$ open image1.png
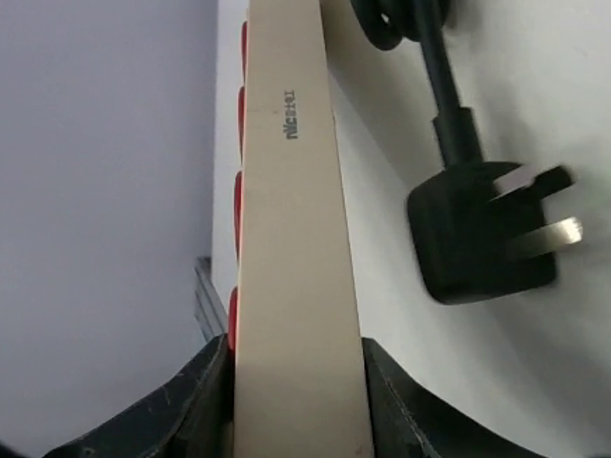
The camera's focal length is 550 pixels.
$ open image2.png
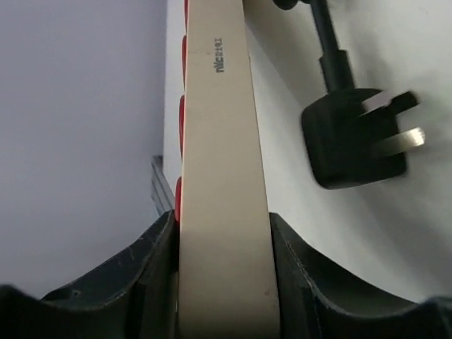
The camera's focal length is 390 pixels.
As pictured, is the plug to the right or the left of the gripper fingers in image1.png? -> right
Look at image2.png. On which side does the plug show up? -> right
